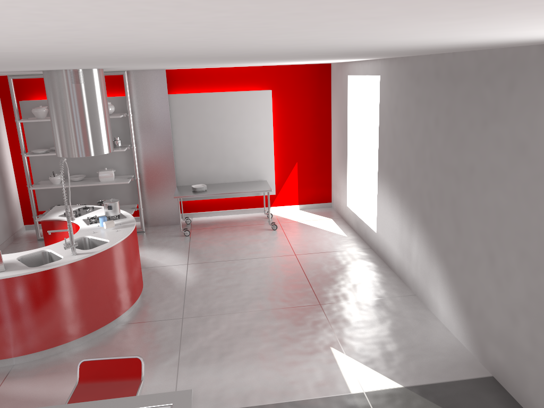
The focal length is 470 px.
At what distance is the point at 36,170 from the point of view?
7692 mm

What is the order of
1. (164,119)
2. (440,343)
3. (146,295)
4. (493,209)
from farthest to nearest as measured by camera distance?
(164,119) → (146,295) → (440,343) → (493,209)

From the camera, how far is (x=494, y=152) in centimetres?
365

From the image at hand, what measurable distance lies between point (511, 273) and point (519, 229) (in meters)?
0.37

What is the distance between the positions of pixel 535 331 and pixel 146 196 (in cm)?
621

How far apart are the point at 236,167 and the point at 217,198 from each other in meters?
0.77

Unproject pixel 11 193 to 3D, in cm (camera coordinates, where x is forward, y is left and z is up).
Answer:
(778, 430, 17)

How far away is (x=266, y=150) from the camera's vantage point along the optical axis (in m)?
8.12

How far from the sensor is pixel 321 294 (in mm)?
5437

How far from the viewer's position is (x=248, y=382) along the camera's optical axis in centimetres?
395

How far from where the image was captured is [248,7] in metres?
0.81

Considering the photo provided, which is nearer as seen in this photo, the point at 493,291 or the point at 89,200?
the point at 493,291

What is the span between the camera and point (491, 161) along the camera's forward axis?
370 cm

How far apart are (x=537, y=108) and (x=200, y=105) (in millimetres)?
5583

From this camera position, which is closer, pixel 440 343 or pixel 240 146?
pixel 440 343

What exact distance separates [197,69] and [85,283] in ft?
15.0

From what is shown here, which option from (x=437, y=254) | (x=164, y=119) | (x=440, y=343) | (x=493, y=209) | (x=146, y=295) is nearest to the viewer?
(x=493, y=209)

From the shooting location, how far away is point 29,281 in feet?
13.7

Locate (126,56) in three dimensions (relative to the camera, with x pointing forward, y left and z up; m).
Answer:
(2.44, 0.75, 0.77)

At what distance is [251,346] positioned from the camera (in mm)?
4465

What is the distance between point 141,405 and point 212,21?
1.88m

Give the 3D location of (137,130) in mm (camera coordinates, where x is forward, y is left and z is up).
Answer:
(7675, 2185, 1199)
